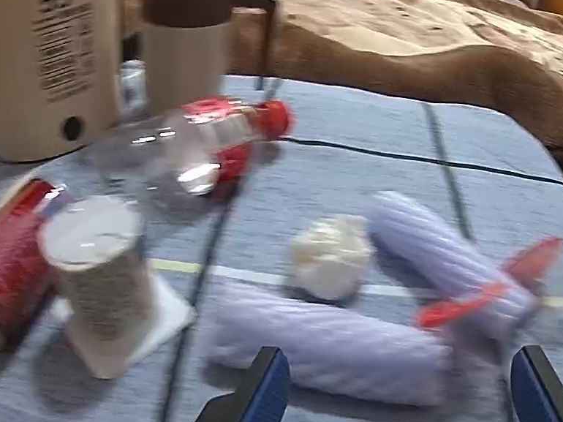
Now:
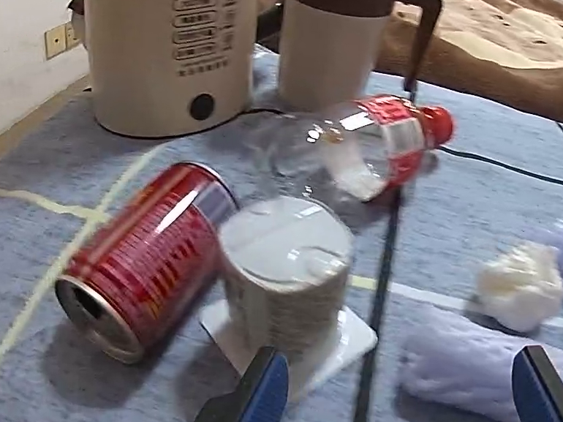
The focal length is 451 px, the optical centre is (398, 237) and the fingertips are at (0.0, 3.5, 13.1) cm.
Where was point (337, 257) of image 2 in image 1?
[124, 239]
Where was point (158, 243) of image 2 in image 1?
[9, 246]
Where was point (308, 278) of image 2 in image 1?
[96, 258]
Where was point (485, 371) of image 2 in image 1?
[271, 335]
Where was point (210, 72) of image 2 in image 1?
[76, 95]
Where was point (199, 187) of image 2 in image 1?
[45, 197]
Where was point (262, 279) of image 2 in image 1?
[64, 262]
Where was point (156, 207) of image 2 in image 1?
[8, 217]
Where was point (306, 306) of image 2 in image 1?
[100, 282]
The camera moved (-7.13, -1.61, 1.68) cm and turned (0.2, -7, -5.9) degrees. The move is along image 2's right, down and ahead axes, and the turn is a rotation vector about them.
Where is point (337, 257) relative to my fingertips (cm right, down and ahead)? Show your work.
Match in image 1: (124, 239)
Lens distortion: too large to triangulate
Estimated depth: about 15.7 cm
Right of the camera = (x - centre x) * depth / focal length = (337 - 398) * 15.7 / 451 = -2.1 cm
Down from the camera = (y - centre y) * depth / focal length = (257 - 237) * 15.7 / 451 = 0.7 cm
From the fingertips = (right, down, depth) - fingertips = (-2.1, 0.7, 15.7) - (0.0, 3.5, 13.1) = (-2.1, -2.8, 2.6) cm
Is that point where the fingertips would close? no
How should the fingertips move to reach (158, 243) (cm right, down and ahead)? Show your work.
Match in image 1: (9, 246)
Lens distortion: too large to triangulate
Estimated depth: about 16.0 cm
Right of the camera: about -9.5 cm
Down from the camera: about 0.3 cm
From the fingertips = (right, down, depth) - fingertips = (-9.5, 0.3, 16.0) - (0.0, 3.5, 13.1) = (-9.5, -3.2, 2.9) cm
Is that point where the fingertips would close? no
